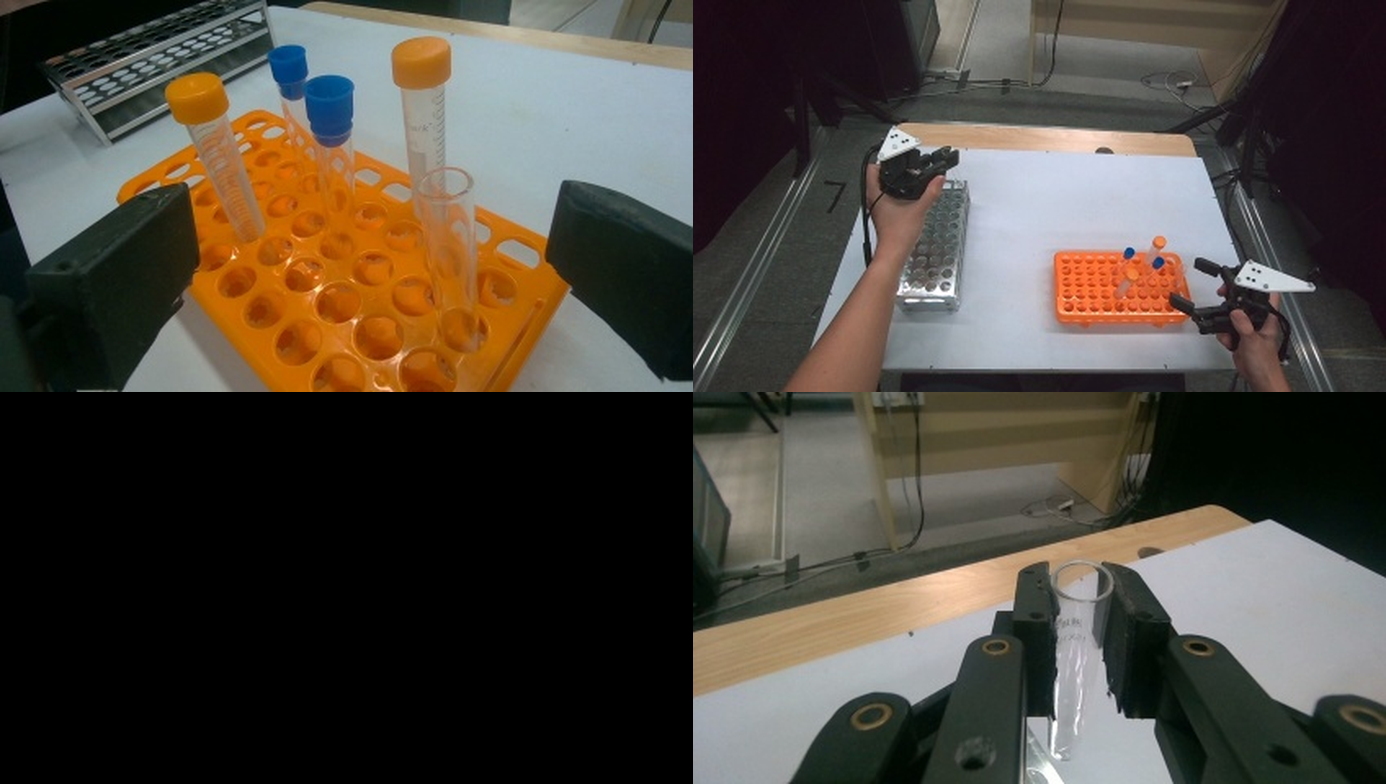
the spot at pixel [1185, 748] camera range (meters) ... 0.07
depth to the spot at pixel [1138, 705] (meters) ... 0.09
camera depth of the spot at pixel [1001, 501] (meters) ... 2.00
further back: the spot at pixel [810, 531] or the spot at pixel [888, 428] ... spot at pixel [810, 531]
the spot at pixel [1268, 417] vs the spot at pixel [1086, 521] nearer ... spot at pixel [1268, 417]
